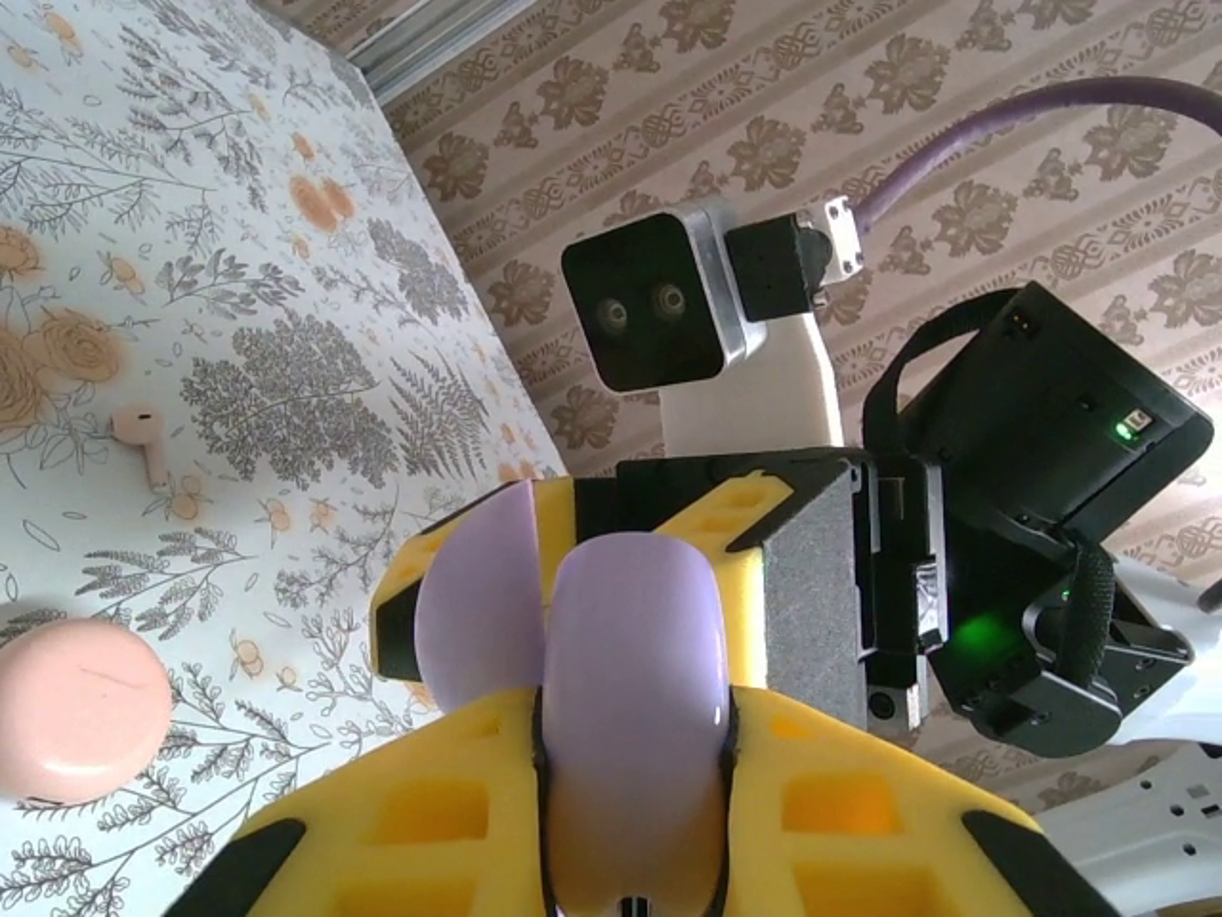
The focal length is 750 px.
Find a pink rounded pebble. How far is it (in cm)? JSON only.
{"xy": [86, 702], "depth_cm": 19.8}
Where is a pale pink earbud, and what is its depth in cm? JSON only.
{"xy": [138, 421], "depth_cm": 26.6}
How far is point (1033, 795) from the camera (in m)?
0.704
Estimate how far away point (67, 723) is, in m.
0.192
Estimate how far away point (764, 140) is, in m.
0.684
